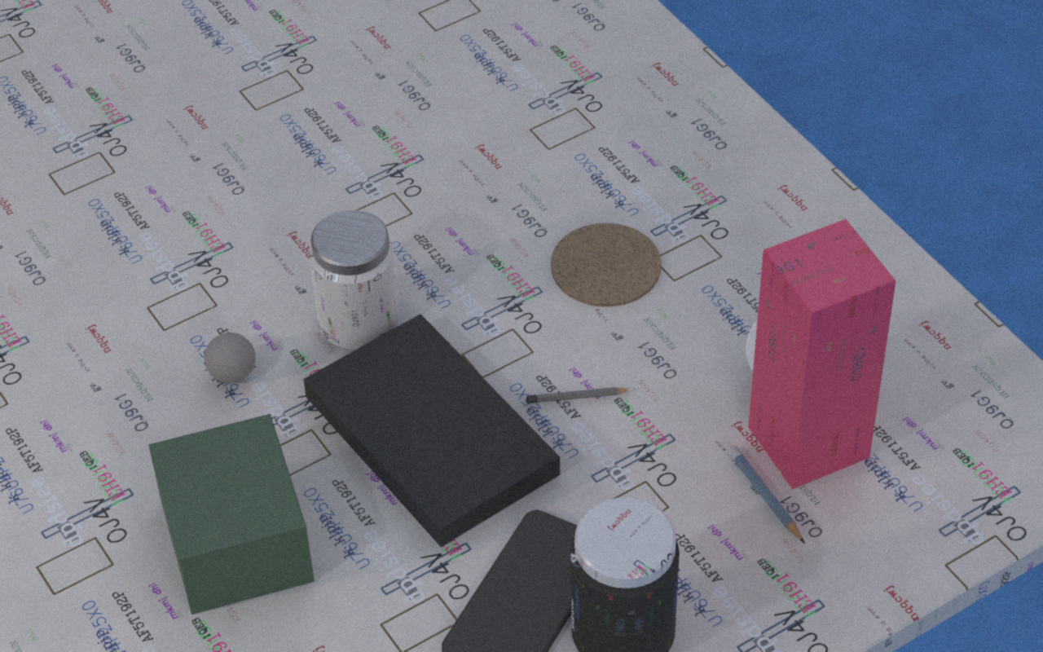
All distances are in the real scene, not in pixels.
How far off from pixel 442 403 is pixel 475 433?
4.3 cm

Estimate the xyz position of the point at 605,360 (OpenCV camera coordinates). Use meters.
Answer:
(0.071, 0.029, 1.967)

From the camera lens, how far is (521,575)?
1.811 metres

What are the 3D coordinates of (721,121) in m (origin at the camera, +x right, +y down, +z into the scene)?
(0.186, -0.190, 2.157)

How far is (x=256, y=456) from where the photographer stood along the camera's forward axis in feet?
5.941

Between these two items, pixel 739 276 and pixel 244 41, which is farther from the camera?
pixel 244 41

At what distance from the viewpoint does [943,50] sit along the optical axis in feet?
10.913

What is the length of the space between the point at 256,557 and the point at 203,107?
569mm

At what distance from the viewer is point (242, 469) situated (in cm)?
180.2

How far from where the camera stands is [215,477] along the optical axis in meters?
1.798

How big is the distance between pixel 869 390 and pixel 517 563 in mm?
307

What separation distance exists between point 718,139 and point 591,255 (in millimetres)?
190

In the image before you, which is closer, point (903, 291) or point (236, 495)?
point (236, 495)

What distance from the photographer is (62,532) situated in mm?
1858

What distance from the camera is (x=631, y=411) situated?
1.930 meters

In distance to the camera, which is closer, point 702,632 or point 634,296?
point 702,632

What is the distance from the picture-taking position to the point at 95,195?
2.110 metres
